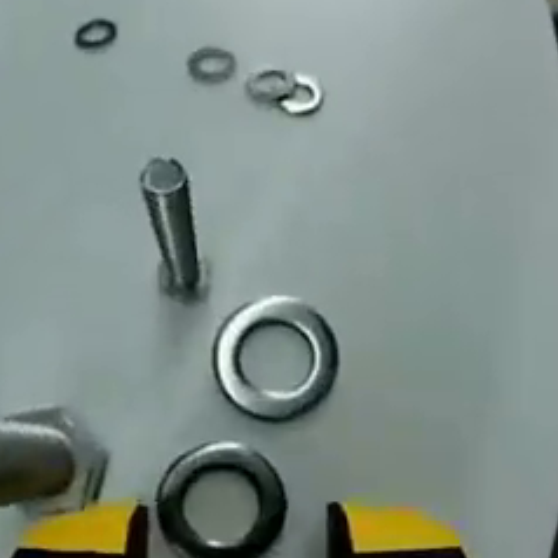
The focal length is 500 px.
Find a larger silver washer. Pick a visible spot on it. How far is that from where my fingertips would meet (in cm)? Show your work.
Where the fingertips would meet: at (219, 476), depth ~ 12.4 cm
Larger silver washer: at (294, 312), depth ~ 15.0 cm
Forward = object depth - fingertip depth = 15.0 - 12.4 = 2.6 cm
Right of the fingertips ~ 2.2 cm
Down from the fingertips ~ -4.2 cm
Distance = sqrt(forward**2 + right**2 + down**2) = sqrt(2.6**2 + 2.2**2 + (-4.2)**2) = 5.4 cm
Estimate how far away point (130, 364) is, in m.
0.145
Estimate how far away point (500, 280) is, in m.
0.155
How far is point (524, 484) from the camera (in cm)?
13.1
